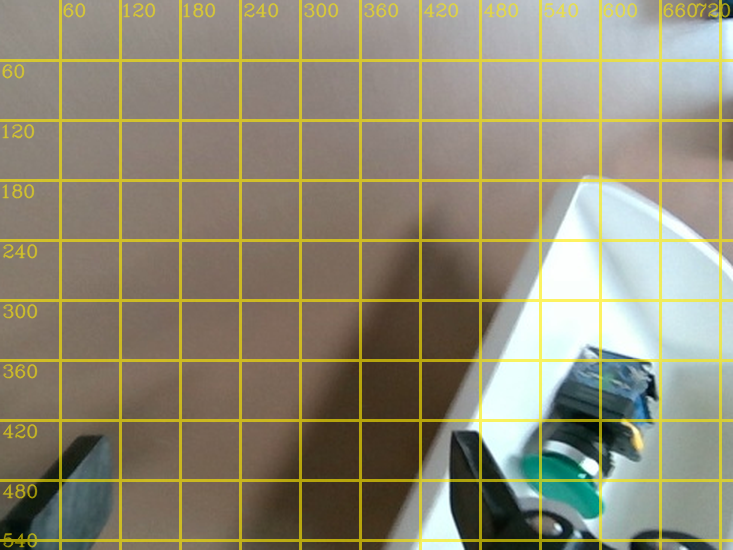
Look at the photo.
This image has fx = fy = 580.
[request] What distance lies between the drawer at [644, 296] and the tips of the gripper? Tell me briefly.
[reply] Close to 285 mm.
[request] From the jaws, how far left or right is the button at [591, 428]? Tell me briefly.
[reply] 153 mm right.
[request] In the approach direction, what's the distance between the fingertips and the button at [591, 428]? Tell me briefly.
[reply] Approximately 134 mm.
